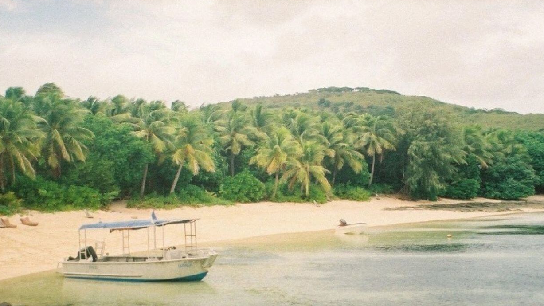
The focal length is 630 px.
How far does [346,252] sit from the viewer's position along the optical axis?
39.2 m

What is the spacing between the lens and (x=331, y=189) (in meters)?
72.7

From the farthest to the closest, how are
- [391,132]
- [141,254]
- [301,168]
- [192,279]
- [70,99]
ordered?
[391,132] → [301,168] → [70,99] → [141,254] → [192,279]

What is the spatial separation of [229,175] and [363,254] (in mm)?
34265

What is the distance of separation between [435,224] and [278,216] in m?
14.9

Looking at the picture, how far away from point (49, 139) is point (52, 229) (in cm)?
1032

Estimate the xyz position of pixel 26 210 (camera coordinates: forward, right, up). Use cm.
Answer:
(4357, -1691, -398)

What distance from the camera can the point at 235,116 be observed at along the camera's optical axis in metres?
69.0

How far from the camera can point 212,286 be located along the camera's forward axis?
1113 inches

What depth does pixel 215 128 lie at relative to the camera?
69017 millimetres

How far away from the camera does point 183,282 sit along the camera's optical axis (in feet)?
97.0

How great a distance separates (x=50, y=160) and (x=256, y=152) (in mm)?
25583

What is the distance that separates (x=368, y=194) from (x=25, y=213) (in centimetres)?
4330

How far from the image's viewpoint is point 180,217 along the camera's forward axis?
174 feet

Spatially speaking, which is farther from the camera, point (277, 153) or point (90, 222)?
point (277, 153)

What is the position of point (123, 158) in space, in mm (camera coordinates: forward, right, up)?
(51780, -12119, -454)

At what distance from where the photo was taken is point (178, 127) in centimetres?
5796

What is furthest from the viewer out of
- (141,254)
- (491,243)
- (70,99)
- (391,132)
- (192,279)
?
(391,132)

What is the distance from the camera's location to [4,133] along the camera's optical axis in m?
43.5

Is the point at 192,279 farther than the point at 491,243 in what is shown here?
No

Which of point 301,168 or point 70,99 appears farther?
point 301,168

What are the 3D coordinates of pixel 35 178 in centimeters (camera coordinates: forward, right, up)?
(4629, -1728, -183)

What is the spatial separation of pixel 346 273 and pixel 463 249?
1263cm
